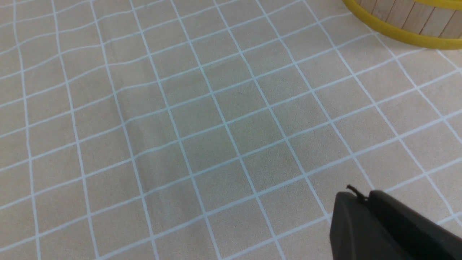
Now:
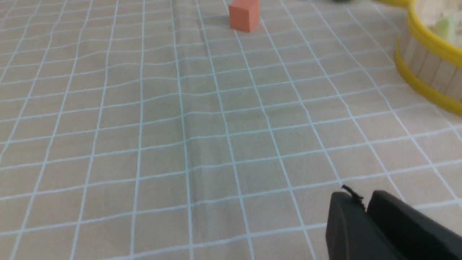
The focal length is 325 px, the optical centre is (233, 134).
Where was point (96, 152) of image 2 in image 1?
[32, 154]
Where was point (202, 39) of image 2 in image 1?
out of view
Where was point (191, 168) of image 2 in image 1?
[137, 155]
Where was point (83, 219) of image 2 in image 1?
[40, 231]
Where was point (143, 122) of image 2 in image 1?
[74, 108]
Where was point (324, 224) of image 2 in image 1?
[275, 188]
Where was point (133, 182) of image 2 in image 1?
[80, 181]
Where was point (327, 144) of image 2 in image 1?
[271, 100]
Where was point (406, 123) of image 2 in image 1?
[349, 59]
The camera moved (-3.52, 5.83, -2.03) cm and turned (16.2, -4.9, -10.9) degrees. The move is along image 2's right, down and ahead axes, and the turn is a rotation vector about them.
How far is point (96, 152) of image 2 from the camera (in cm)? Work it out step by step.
Same point in image 1: (32, 154)
Lens distortion: small
Without the rotation = (32, 154) rotated by (-16.2, 4.9, 10.9) degrees = (52, 210)
Shift in y = 210 - 152 = 58 px
Pixels from centre = 210 - 134 = 76 px
Depth = (focal length * move down - pixels from centre * move ahead) / shift = (325 * 5.83 - 76 * (-2.03)) / 58 = (1894.75 - (-154.28)) / 58 = 2049.03 / 58 = 35.3 cm
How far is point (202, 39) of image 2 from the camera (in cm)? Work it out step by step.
Same point in image 1: out of view, so can't triangulate
Depth ≈ 49.9 cm
